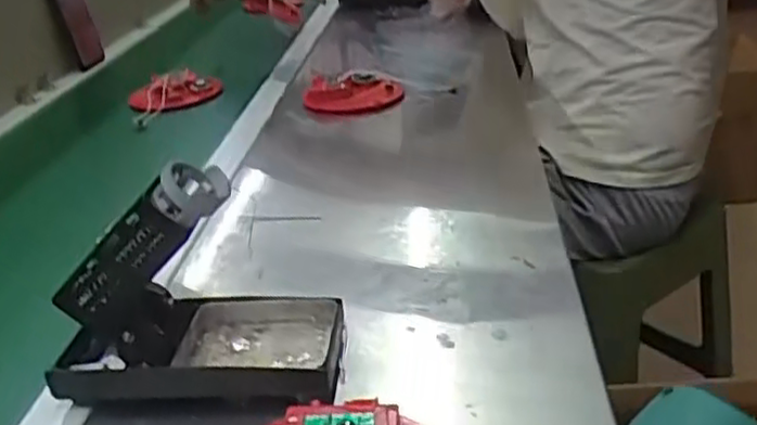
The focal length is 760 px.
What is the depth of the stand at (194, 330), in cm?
44.1
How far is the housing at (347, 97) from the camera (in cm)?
95.5
